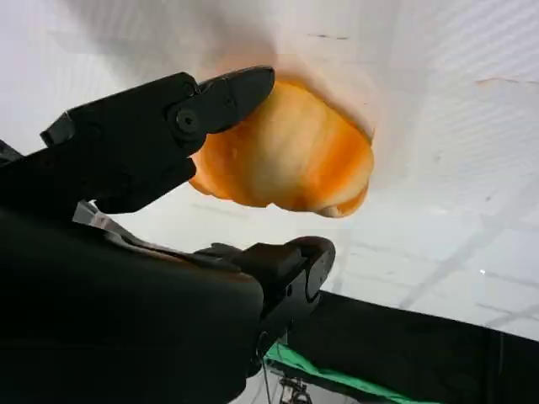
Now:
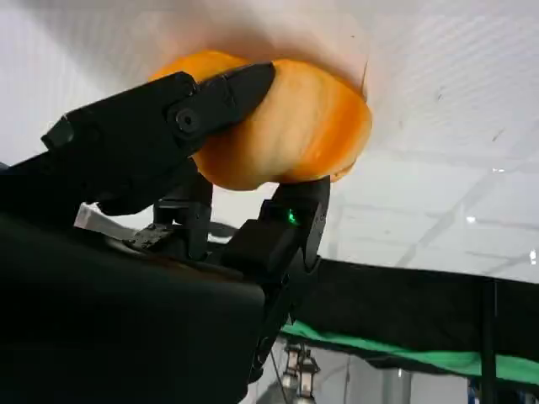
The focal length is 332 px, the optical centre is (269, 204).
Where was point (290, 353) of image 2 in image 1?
[285, 387]
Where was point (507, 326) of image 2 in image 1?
[511, 385]
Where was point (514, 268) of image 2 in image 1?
[515, 322]
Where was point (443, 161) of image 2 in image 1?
[442, 212]
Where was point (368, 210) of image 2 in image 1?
[372, 250]
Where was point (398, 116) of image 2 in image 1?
[402, 170]
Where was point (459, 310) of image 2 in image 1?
[461, 361]
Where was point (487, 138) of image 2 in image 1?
[482, 197]
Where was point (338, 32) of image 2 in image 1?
[351, 97]
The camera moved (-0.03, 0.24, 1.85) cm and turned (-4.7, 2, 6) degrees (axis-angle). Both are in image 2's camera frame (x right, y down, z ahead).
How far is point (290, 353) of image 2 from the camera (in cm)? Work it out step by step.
Match in image 1: (285, 387)
Lens distortion: small
With the camera's turn undone = (285, 387) rotated by (4.7, -2, -6) degrees = (290, 351)
Shift in y = 351 - 353 = -2 px, too small to triangulate
Estimated depth ≈ 127.3 cm
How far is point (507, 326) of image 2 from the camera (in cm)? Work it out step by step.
Match in image 1: (511, 385)
Lens distortion: small
With the camera's turn undone = (511, 385) rotated by (4.7, -2, -6) degrees = (500, 324)
Shift in x = 500 - 507 = -7 px, too small to triangulate
Estimated depth ≈ 63.2 cm
